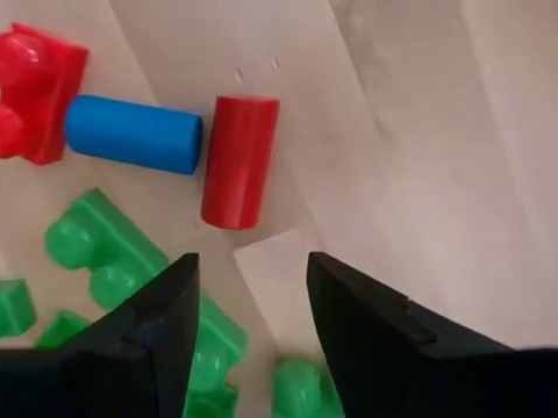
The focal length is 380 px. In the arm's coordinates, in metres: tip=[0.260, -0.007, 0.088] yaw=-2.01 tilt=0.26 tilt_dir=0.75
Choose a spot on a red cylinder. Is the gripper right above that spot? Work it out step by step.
Red cylinder: pixel (240, 161)
Spot straight below the gripper: (287, 199)
Gap right in the picture ≈ -0.019 m
Gap up in the picture ≈ 0.022 m
Picture right, in the arm's axes = (cos(yaw), sin(yaw)) = (cos(-2.01), sin(-2.01)) = (-0.425, -0.905)
Picture up, in the arm's axes = (-sin(yaw), cos(yaw)) = (0.905, -0.425)
Move = gap right × picture right + gap up × picture up = -0.019 × (-0.425, -0.905) + 0.022 × (0.905, -0.425) = (0.028, 0.008) m
Goal = tip + move = (0.260, -0.007) + (0.028, 0.008) = (0.288, 0.001) m
Distance to move = √(0.028² + 0.008²) = 0.029 m
Lined up (within 0.02 m)? 0.029 ≥ 0.02, so no
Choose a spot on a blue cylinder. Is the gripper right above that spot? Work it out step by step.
Blue cylinder: pixel (133, 132)
Spot straight below the gripper: (287, 199)
Gap right in the picture ≈ -0.068 m
Gap up in the picture ≈ 0.034 m
Picture right, in the arm's axes = (cos(yaw), sin(yaw)) = (cos(-2.01), sin(-2.01)) = (-0.425, -0.905)
Picture up, in the arm's axes = (-sin(yaw), cos(yaw)) = (0.905, -0.425)
Move = gap right × picture right + gap up × picture up = -0.068 × (-0.425, -0.905) + 0.034 × (0.905, -0.425) = (0.060, 0.047) m
Goal = tip + move = (0.260, -0.007) + (0.060, 0.047) = (0.320, 0.040) m
Distance to move = √(0.060² + 0.047²) = 0.076 m
Lined up (within 0.02 m)? 0.076 ≥ 0.02, so no
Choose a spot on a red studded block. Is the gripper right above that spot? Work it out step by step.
Red studded block: pixel (23, 94)
Spot straight below the gripper: (287, 199)
Gap right in the picture ≈ -0.118 m
Gap up in the picture ≈ 0.051 m
Picture right, in the arm's axes = (cos(yaw), sin(yaw)) = (cos(-2.01), sin(-2.01)) = (-0.425, -0.905)
Picture up, in the arm's axes = (-sin(yaw), cos(yaw)) = (0.905, -0.425)
Move = gap right × picture right + gap up × picture up = -0.118 × (-0.425, -0.905) + 0.051 × (0.905, -0.425) = (0.096, 0.085) m
Goal = tip + move = (0.260, -0.007) + (0.096, 0.085) = (0.356, 0.078) m
Distance to move = √(0.096² + 0.085²) = 0.128 m
Lined up (within 0.02 m)? 0.128 ≥ 0.02, so no
